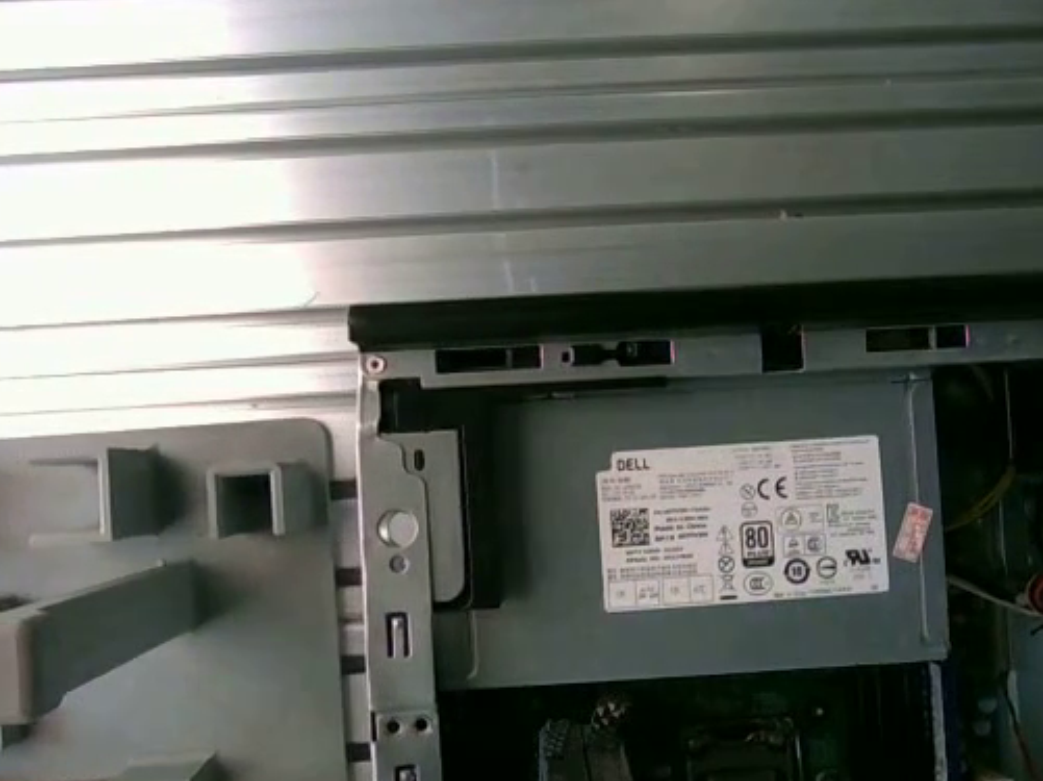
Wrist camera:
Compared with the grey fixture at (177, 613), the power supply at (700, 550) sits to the right in the photo.
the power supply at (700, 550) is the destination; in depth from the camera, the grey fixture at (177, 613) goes closer
